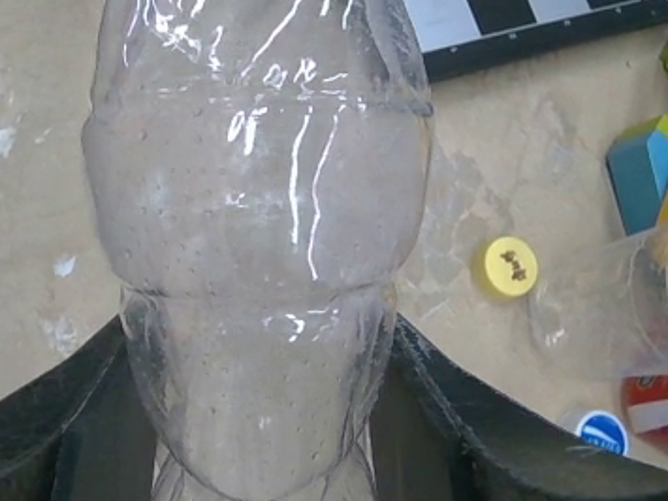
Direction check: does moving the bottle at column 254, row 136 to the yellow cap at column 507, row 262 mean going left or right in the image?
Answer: right
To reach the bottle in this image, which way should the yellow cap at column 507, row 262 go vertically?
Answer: up
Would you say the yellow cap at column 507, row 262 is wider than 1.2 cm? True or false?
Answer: true
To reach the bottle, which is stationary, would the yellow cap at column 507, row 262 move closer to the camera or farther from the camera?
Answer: closer
